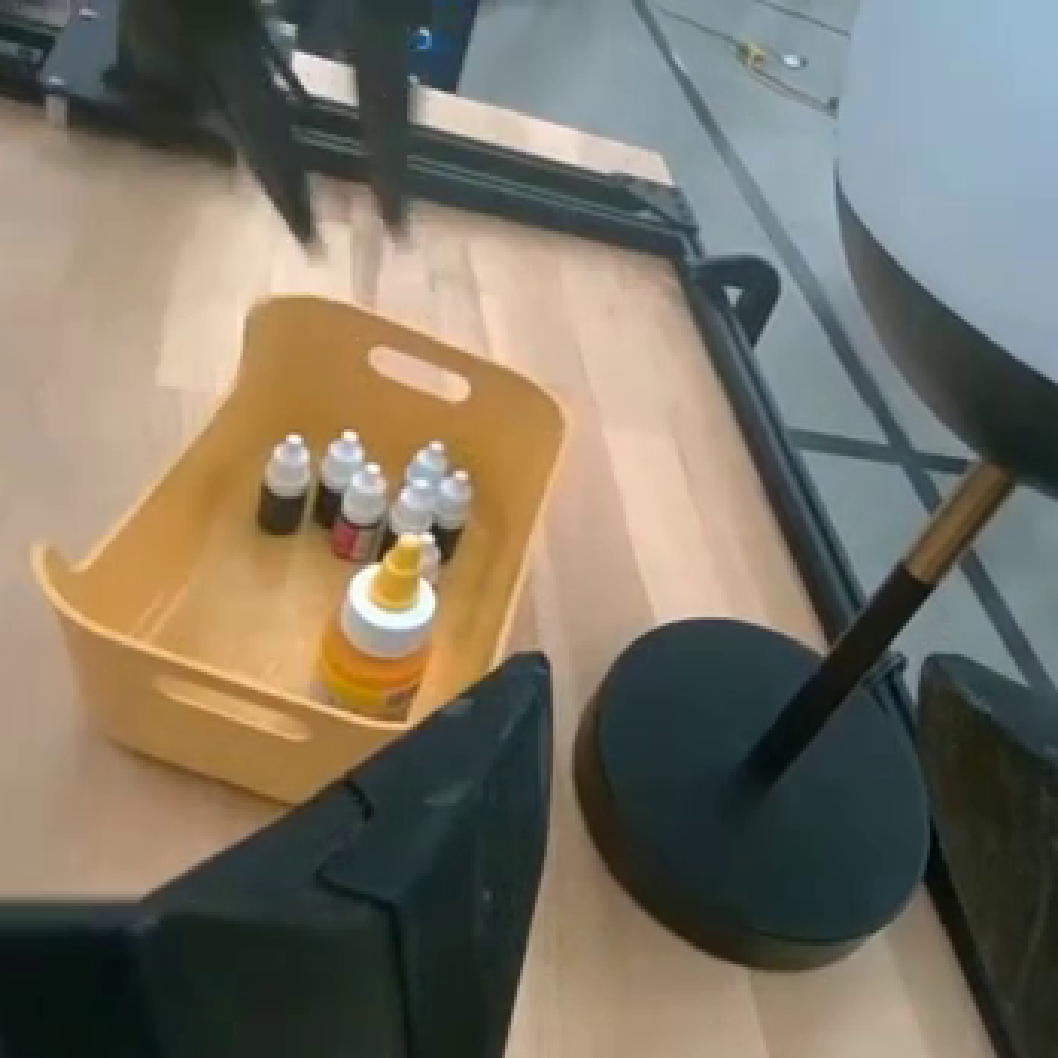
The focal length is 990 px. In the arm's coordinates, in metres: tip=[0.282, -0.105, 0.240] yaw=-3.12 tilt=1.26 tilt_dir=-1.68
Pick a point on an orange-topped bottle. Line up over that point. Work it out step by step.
Orange-topped bottle: at (378, 636)
Where the gripper would land: below the image
Offset right in the image ≈ -0.031 m
Offset up in the image ≈ 0.137 m
Image right, in the arm's axes = (cos(yaw), sin(yaw)) = (cos(-3.12), sin(-3.12)) = (-1.000, -0.022)
Image up, in the arm's axes = (-sin(yaw), cos(yaw)) = (0.022, -1.000)
Move = offset right * image right + offset up * image up = -0.031 * (-1.000, -0.022) + 0.137 * (0.022, -1.000) = (0.034, -0.136) m
Target = tip + move = (0.282, -0.105) + (0.034, -0.136) = (0.316, -0.241) m
Distance to move = sqrt(0.034^2 + (-0.136)^2) = 0.140 m
Lined up already (within 0.02 m)? 0.140 >= 0.02, so no
